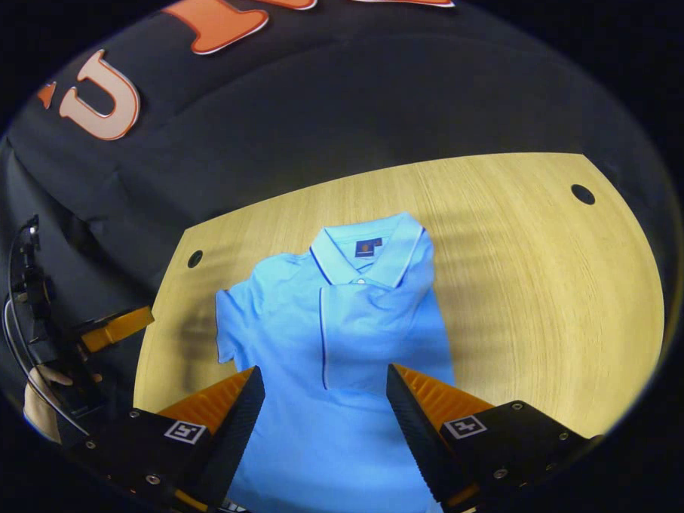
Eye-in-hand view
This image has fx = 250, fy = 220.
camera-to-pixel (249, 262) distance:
17.8 inches
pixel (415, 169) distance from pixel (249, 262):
15.3 inches
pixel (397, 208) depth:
15.6 inches
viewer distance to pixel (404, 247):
12.9 inches
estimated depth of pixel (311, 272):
14.5 inches
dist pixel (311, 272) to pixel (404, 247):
5.7 inches
